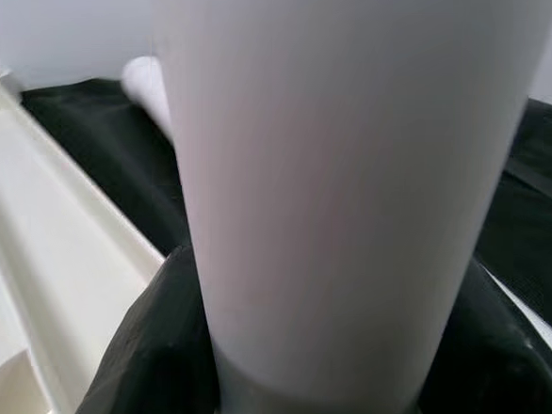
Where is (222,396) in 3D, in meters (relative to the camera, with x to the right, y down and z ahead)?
(-0.009, 0.031, 0.064)

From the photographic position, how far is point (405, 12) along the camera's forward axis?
0.130 feet

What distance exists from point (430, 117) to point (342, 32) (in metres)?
0.015

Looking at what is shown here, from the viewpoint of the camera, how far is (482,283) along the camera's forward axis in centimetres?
6.5

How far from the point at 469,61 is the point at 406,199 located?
1.8 centimetres

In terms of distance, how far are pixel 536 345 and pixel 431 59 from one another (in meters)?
0.047

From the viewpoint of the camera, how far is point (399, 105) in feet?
0.146

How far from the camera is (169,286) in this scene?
64 millimetres

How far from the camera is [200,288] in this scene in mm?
65

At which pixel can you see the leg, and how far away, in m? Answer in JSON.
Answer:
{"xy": [348, 182], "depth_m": 0.049}

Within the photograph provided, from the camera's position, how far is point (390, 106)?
0.045 m

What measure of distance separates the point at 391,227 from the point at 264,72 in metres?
0.026

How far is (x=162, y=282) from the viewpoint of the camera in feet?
0.216

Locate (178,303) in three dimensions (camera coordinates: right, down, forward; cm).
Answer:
(-1.5, 1.5, 6.1)

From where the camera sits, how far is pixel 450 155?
49 mm
